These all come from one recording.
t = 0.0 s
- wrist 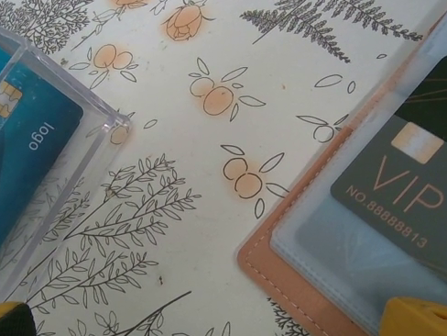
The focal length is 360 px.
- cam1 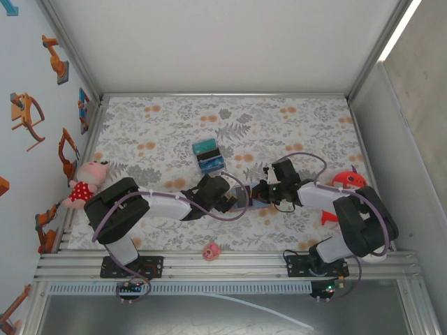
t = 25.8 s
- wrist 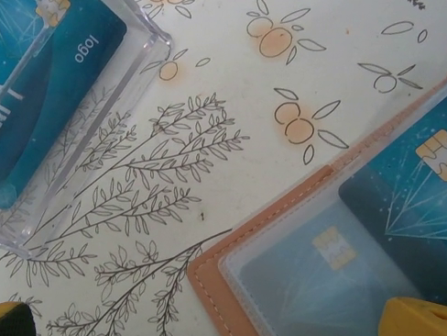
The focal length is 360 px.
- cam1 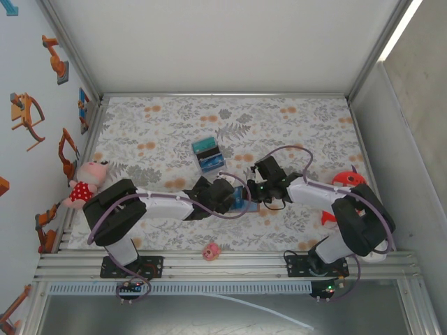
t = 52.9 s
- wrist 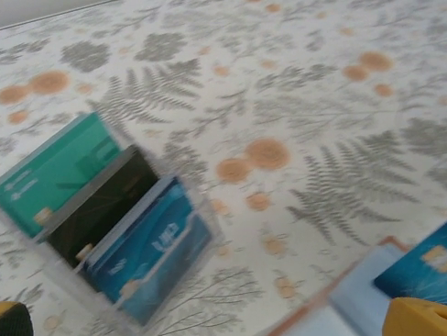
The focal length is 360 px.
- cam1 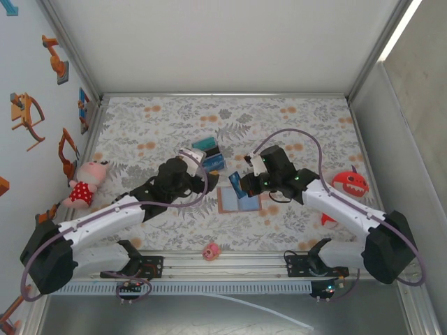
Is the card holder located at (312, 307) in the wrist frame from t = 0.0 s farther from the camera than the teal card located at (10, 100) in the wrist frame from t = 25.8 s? No.
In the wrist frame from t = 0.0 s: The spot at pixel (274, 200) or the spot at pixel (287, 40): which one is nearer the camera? The spot at pixel (274, 200).
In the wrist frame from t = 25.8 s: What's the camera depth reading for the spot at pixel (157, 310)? 119 mm.
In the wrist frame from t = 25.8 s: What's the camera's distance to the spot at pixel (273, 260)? 114 mm.
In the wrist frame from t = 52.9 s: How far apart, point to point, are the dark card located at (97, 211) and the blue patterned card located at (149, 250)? 43 mm.
